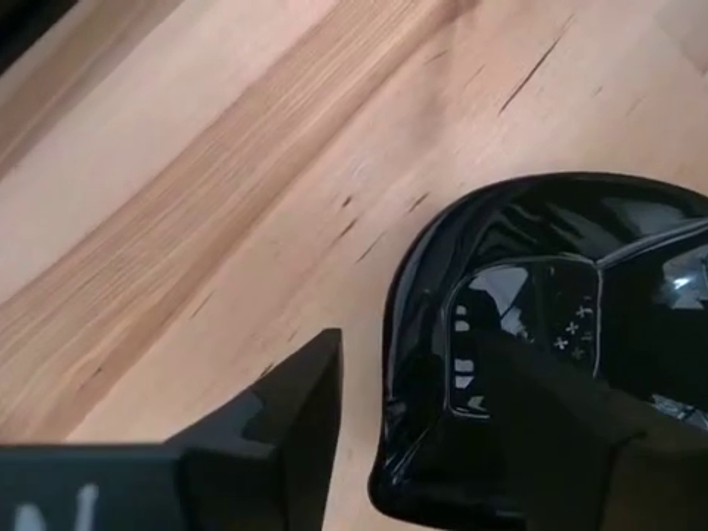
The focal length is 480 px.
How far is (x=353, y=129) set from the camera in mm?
125

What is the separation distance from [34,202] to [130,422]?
5.8 centimetres

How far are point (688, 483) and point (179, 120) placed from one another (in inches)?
4.78

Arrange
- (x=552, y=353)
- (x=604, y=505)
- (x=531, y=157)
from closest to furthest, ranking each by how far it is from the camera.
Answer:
(x=604, y=505) → (x=552, y=353) → (x=531, y=157)

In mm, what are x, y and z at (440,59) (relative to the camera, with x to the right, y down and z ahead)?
(23, -55, 127)

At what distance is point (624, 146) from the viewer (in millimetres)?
134

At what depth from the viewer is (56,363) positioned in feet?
0.387

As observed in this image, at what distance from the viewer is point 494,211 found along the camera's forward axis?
0.114 meters

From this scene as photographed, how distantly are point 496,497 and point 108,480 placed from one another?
0.094 m

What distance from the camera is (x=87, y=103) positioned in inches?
4.64

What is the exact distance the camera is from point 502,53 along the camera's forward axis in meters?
0.129

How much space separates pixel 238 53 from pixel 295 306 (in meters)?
0.065

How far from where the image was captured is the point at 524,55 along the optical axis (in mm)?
130

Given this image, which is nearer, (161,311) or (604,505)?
(604,505)

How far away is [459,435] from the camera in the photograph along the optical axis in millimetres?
107

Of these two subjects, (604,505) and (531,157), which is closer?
(604,505)

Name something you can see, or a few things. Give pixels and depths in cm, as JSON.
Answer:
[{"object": "glossy black mini plate", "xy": [590, 295], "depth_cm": 11.0}, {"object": "worktop", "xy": [192, 192], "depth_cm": 12.1}]

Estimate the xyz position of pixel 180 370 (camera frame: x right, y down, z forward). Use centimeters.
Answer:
(-4.3, 2.7, 12.1)
